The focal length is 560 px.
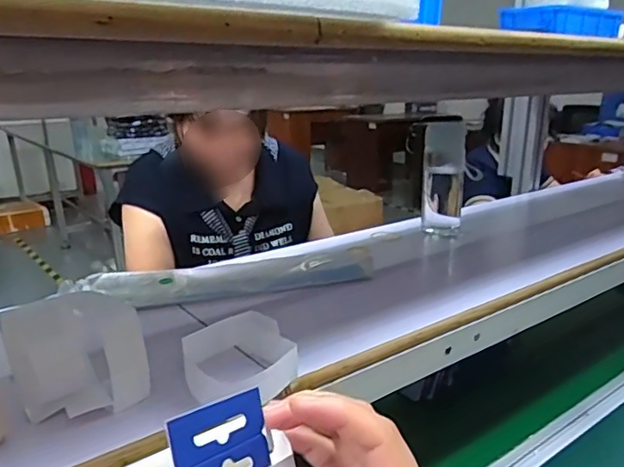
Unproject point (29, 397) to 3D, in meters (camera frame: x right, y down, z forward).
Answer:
(-0.203, 0.120, 0.414)

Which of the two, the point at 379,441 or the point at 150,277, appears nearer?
the point at 379,441

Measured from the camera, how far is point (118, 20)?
0.875ft

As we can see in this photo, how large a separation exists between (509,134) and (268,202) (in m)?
0.515

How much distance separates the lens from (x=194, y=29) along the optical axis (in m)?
0.291

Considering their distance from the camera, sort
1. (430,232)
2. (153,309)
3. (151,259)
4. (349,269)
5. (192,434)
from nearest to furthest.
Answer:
1. (192,434)
2. (153,309)
3. (349,269)
4. (430,232)
5. (151,259)

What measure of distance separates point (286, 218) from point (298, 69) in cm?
85.0

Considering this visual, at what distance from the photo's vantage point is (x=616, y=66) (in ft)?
2.875

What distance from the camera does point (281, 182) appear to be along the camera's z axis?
1.225 meters

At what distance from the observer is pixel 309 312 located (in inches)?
37.63

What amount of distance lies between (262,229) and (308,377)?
0.758 m

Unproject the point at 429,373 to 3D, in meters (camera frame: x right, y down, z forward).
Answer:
(0.174, 0.206, 0.794)

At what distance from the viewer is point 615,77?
0.894 meters

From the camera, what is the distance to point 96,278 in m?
0.619

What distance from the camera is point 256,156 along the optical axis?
1198mm

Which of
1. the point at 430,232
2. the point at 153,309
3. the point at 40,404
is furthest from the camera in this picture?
the point at 430,232

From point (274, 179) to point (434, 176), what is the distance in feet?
1.601

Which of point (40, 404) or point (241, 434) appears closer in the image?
point (241, 434)

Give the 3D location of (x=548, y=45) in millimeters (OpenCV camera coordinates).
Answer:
(200, -157, 469)

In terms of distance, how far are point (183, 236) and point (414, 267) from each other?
1.713 feet

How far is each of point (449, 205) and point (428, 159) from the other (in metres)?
0.081

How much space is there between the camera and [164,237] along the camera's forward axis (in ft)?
3.625

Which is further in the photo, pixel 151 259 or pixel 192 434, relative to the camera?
pixel 151 259
